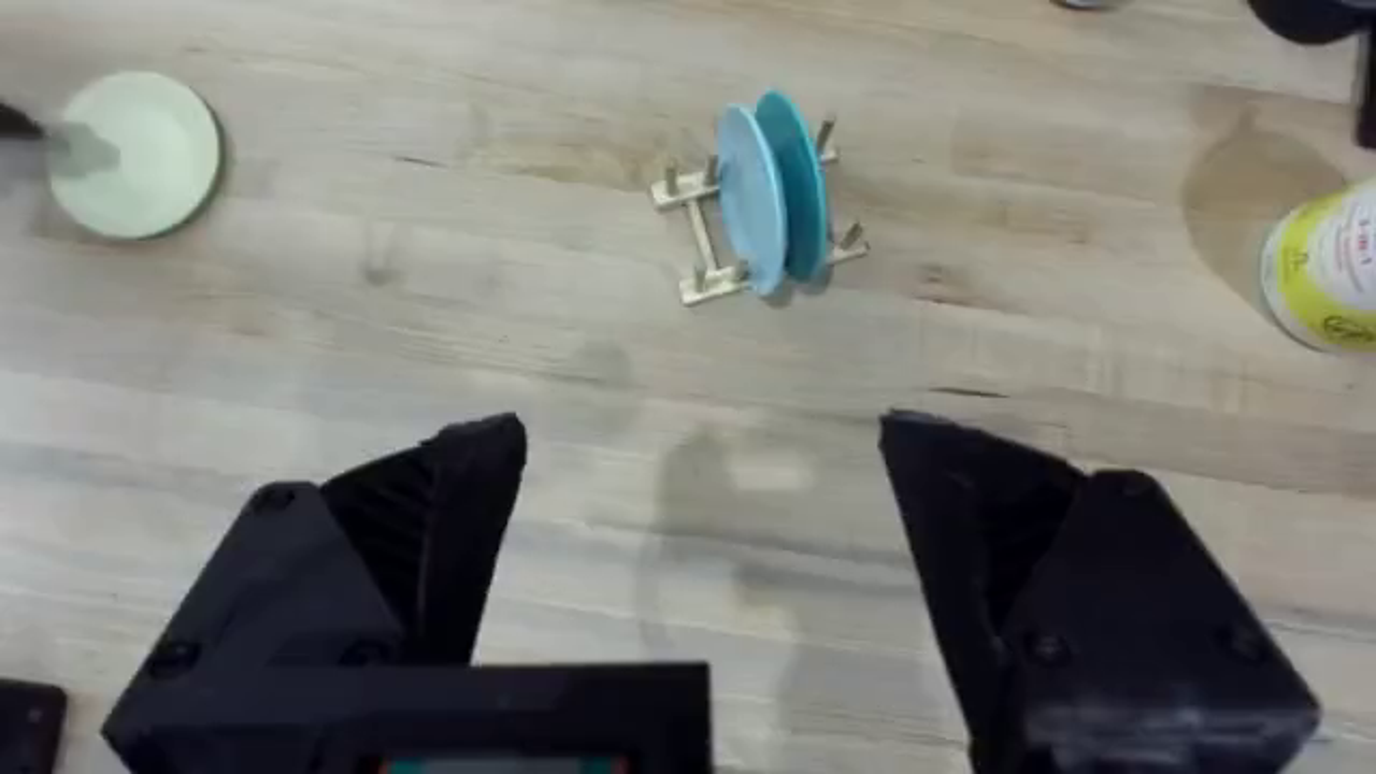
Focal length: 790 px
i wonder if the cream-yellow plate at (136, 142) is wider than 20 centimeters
no
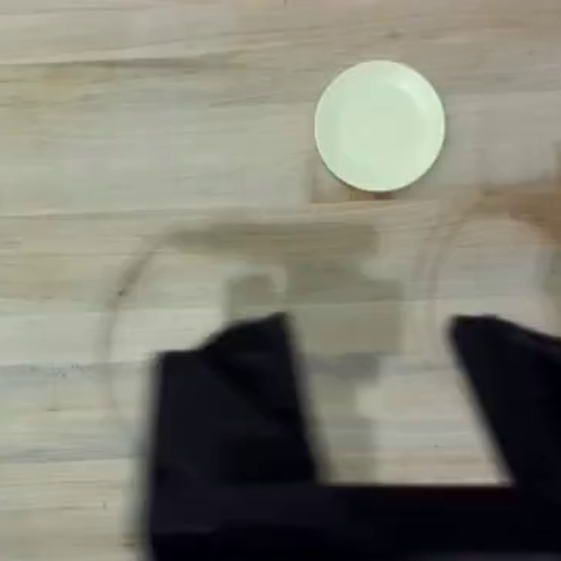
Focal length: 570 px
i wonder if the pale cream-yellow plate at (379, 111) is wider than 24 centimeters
no
